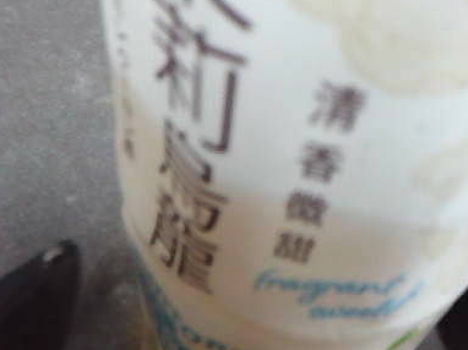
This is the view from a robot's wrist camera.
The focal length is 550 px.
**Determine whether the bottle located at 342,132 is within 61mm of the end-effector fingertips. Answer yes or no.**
No.

